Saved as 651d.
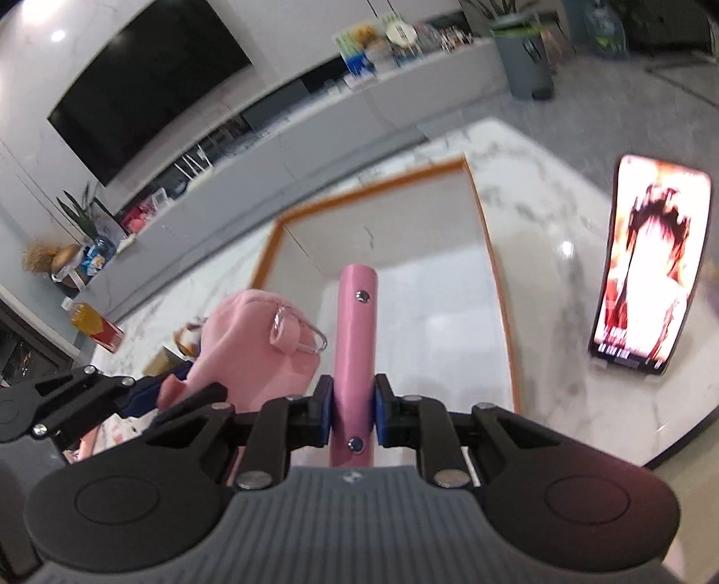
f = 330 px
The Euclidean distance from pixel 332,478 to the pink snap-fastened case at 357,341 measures 2.8in.
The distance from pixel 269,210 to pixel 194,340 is 56.8in.
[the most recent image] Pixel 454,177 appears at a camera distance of 11.9in.
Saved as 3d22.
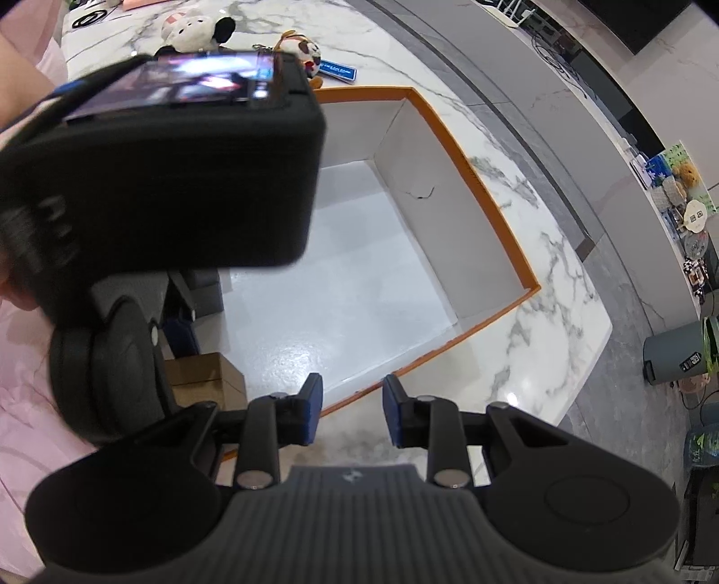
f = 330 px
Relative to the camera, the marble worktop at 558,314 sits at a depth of 15.1in.
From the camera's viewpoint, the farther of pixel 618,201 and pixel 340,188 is pixel 618,201.
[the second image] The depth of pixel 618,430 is 36.5in.
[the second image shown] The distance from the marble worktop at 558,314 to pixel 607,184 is 50.4in.
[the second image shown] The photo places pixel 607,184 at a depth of 45.2in.
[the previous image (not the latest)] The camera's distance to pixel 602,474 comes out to 2.0in.
